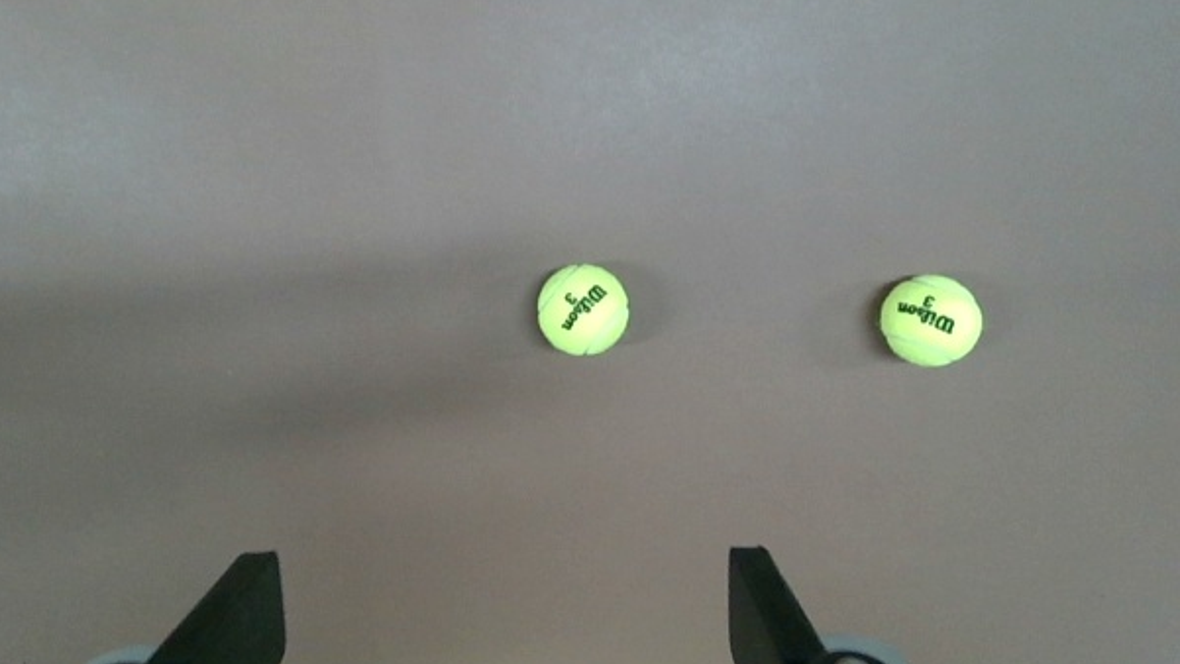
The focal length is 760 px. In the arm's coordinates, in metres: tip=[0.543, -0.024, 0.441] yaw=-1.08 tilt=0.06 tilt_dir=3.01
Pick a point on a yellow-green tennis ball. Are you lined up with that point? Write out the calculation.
Yellow-green tennis ball: pixel (584, 307)
Going straight down, the gripper lands at: (556, 275)
Offset right in the picture ≈ 0.020 m
Offset up in the picture ≈ -0.020 m
Picture right, in the arm's axes = (cos(yaw), sin(yaw)) = (cos(-1.08), sin(-1.08)) = (0.471, -0.882)
Picture up, in the arm's axes = (-sin(yaw), cos(yaw)) = (0.882, 0.471)
Move = offset right · picture right + offset up · picture up = 0.020 · (0.471, -0.882) + (-0.020) · (0.882, 0.471) = (-0.008, -0.027) m
Target = tip + move = (0.543, -0.024) + (-0.008, -0.027) = (0.535, -0.051) m
Distance to move = √((-0.008)² + (-0.027)²) = 0.028 m
Lined up (within 0.02 m)? 0.028 ≥ 0.02, so no
